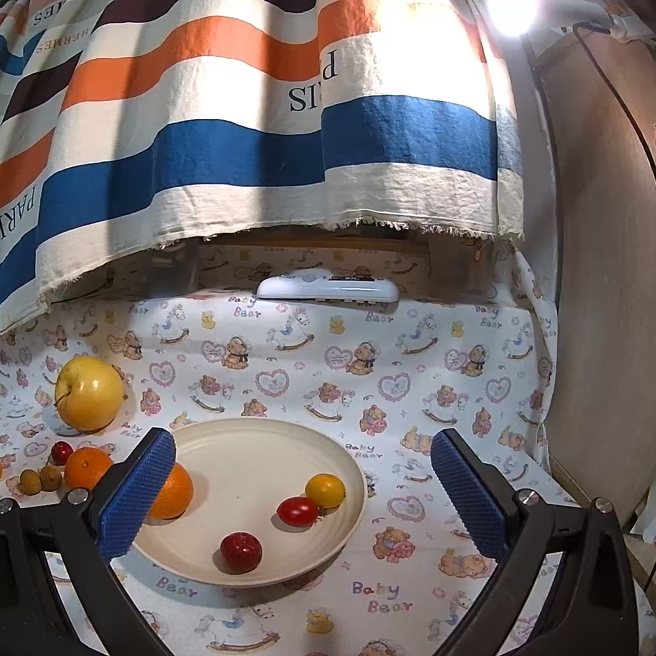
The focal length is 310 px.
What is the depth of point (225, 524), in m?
0.196
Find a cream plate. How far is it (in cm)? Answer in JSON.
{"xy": [254, 454], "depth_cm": 28.0}
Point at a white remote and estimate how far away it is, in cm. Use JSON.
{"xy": [328, 289], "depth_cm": 29.5}
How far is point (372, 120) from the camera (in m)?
0.203
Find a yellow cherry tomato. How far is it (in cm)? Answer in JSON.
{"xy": [325, 490], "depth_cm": 20.9}
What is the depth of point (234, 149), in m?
0.250
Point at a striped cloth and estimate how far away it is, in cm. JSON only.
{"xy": [254, 152], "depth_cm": 27.6}
